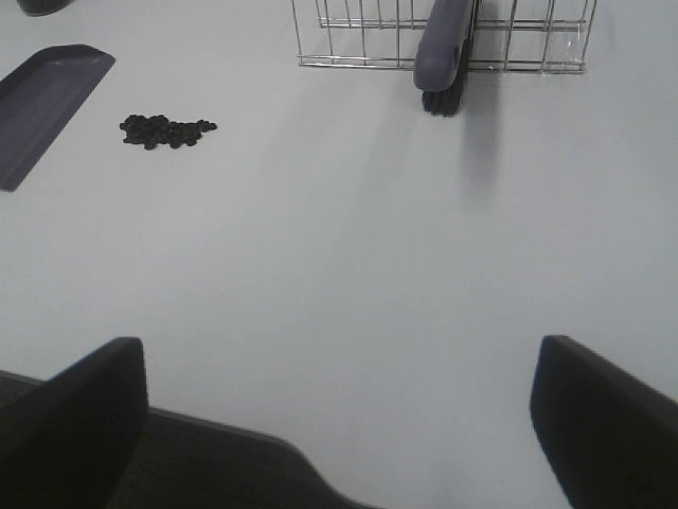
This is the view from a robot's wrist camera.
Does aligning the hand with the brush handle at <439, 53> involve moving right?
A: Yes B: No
A
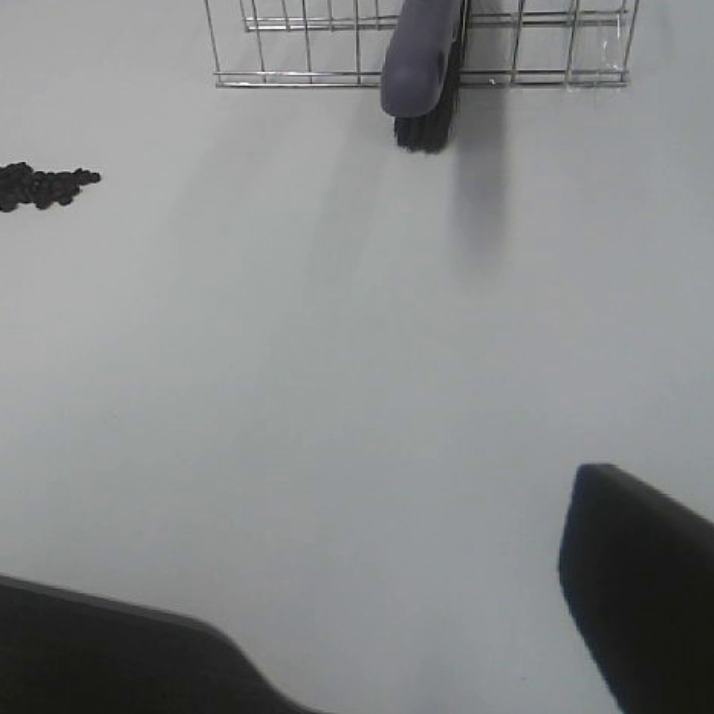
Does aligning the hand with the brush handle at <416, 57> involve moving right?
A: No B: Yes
B
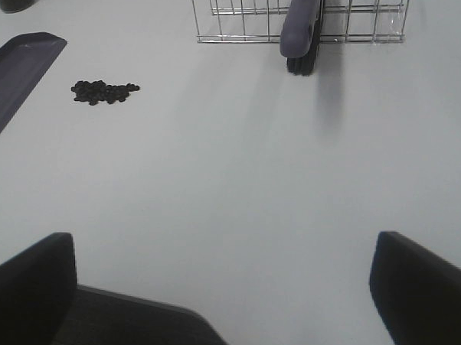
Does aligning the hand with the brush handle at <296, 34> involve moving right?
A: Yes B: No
A
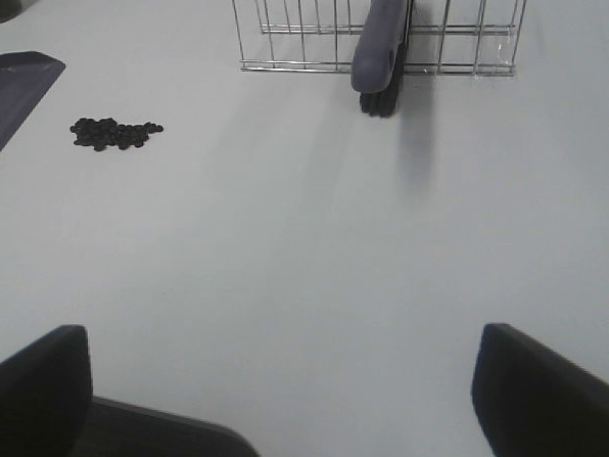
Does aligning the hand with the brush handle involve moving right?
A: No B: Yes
B
